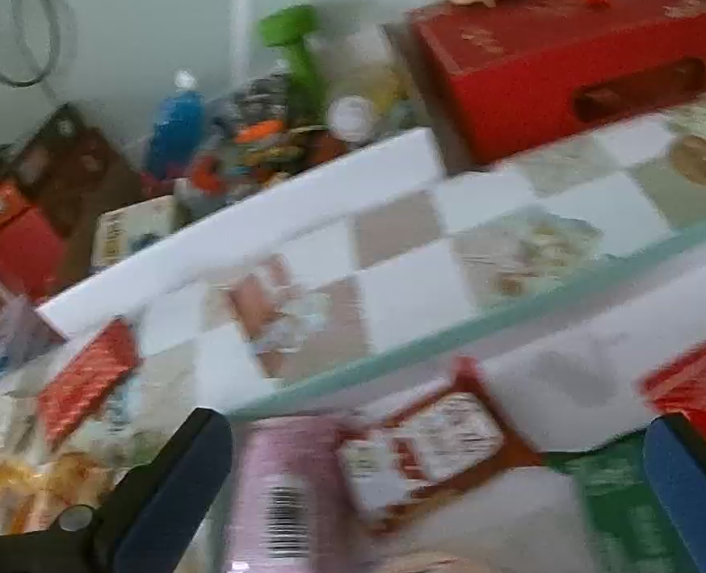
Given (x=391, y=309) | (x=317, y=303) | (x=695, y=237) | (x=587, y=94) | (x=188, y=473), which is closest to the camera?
(x=188, y=473)

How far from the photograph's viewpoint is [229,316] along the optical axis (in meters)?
0.335

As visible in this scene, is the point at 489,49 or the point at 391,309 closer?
the point at 391,309

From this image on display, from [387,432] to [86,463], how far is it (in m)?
0.198

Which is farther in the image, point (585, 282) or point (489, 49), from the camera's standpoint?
point (489, 49)

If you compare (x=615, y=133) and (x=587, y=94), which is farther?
(x=587, y=94)

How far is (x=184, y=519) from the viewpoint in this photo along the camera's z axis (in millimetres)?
87

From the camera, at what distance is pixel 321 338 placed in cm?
29.1

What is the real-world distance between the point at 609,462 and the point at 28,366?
492 mm

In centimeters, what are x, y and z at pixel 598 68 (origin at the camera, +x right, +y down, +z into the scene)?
(19.9, -18.3, 34.8)

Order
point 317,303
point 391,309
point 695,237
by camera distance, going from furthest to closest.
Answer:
point 317,303 > point 391,309 > point 695,237

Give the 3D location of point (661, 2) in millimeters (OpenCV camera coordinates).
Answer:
(282, -273, 348)

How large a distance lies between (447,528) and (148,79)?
2.056ft

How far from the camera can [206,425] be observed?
101mm

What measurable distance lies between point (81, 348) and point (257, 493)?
0.281 meters

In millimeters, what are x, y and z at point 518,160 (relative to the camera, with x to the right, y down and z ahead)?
(112, -87, 318)

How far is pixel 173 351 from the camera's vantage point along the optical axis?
1.109 ft

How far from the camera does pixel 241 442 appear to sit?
25.1 cm

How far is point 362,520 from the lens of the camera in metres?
0.195

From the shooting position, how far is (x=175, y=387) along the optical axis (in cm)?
31.6

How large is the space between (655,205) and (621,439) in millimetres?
158

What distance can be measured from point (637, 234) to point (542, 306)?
0.082 metres

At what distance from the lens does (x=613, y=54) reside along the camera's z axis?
1.122ft
